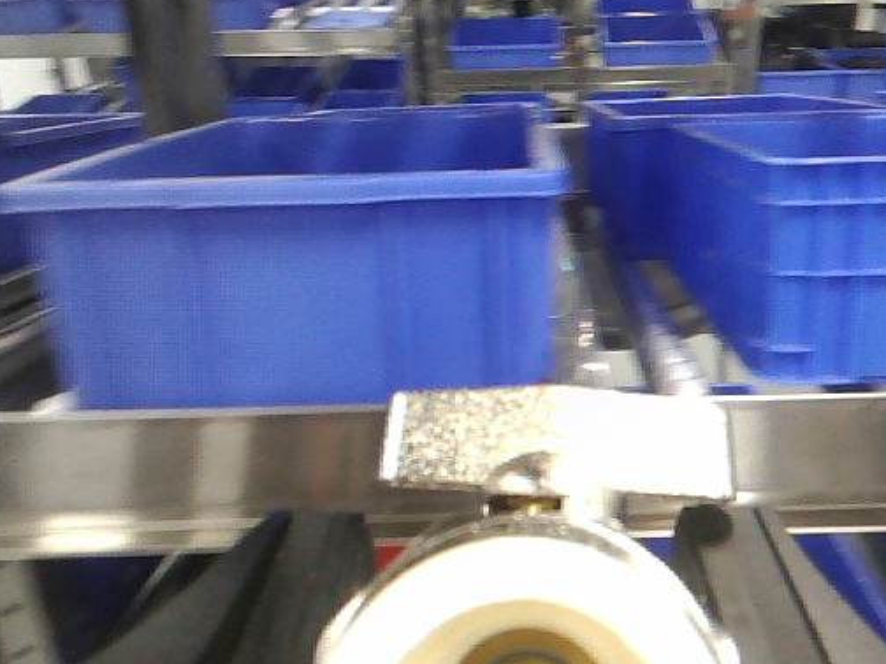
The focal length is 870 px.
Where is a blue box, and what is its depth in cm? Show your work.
Pixel: (303, 259)
Edges: (47, 267), (553, 248)
Apparent span = sqrt((553 - 47)^2 + (267 - 248)^2) = 506 px
True span: about 31.9 cm
Depth = focal length * true span / apparent span = 870 * 31.9 / 506 = 54.8 cm
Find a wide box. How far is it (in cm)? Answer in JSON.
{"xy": [626, 136], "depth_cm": 104.1}
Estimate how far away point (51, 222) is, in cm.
53.8
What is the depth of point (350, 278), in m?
0.554
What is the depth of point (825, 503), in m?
0.575
